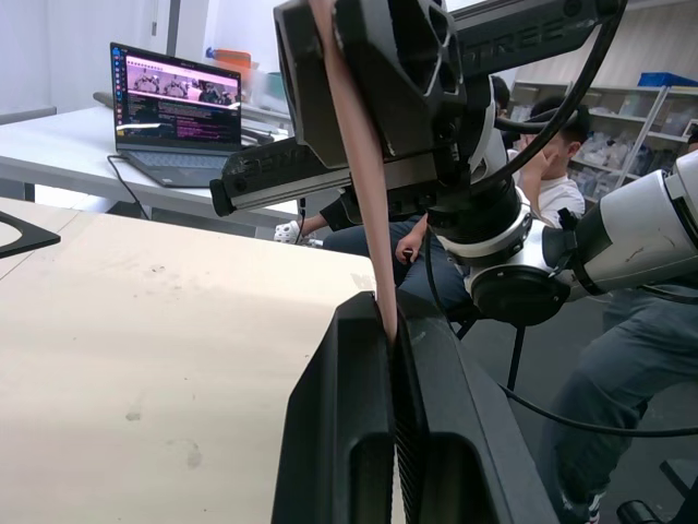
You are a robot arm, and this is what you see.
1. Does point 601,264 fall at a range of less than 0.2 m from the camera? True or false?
false
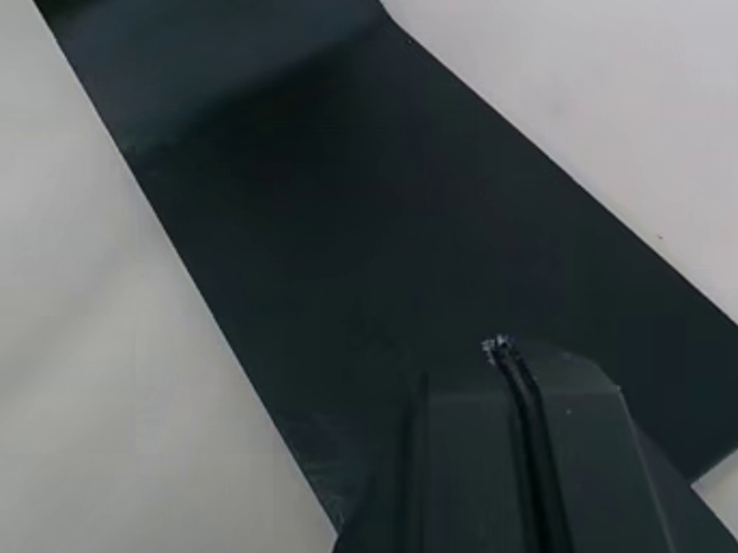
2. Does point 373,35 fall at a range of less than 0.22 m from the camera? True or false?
true
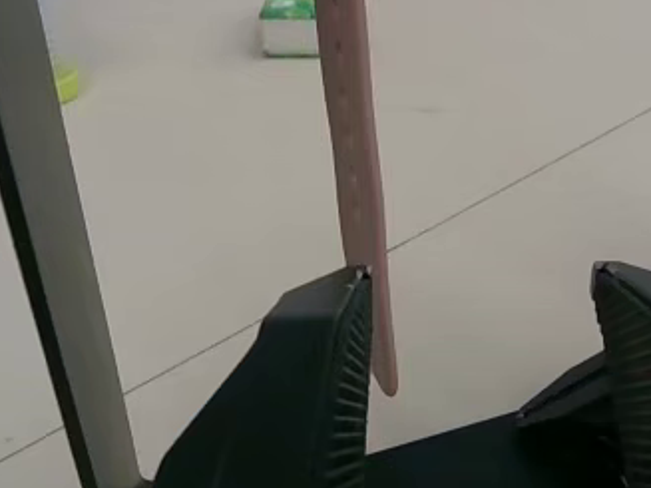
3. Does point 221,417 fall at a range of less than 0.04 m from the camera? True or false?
false
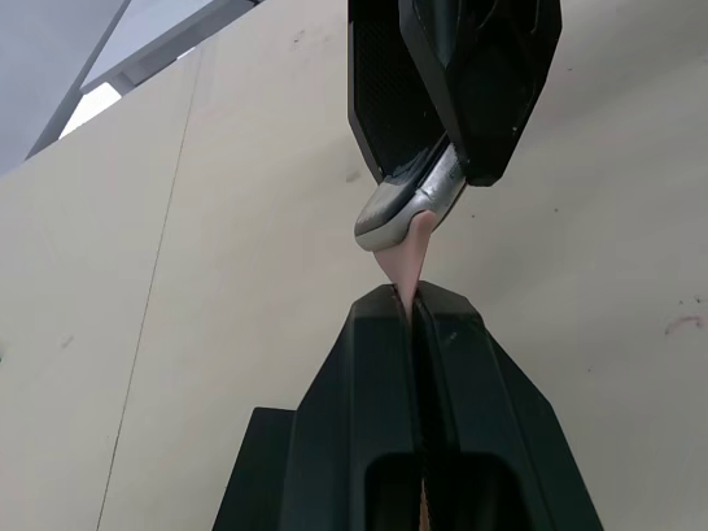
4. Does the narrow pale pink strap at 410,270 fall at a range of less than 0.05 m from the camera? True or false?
false
